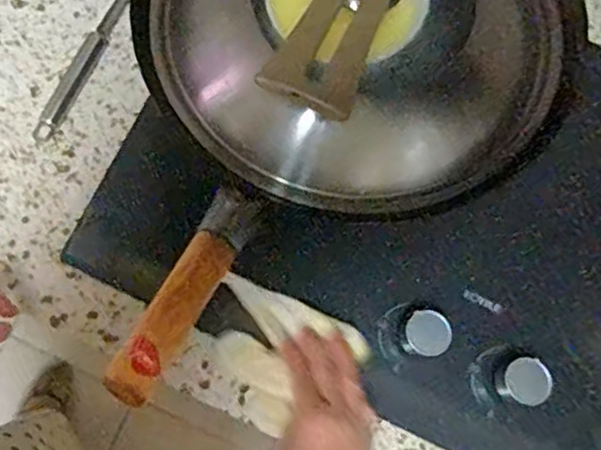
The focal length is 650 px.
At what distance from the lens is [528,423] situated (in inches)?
24.09

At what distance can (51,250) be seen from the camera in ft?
1.926

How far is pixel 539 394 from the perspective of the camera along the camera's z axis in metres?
0.581

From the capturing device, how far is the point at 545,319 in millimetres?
631

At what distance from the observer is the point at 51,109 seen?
24.33 inches

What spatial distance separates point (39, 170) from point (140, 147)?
4.08 inches

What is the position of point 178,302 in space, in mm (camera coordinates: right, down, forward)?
(-81, 50, 410)

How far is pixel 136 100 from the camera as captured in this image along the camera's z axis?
646 millimetres

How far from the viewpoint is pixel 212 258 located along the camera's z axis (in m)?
0.422

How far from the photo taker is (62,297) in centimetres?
58.0

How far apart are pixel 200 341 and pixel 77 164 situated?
0.213 m

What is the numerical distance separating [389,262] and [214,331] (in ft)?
0.568

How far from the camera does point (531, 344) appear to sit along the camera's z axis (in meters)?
0.627

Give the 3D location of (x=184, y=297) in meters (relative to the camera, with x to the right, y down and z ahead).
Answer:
(-0.077, 0.047, 0.412)

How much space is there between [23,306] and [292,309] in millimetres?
250

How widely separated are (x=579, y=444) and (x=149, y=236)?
0.420 metres

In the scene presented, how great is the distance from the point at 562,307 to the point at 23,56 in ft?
1.899

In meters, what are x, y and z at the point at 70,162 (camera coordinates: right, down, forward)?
(-0.230, -0.062, 0.614)
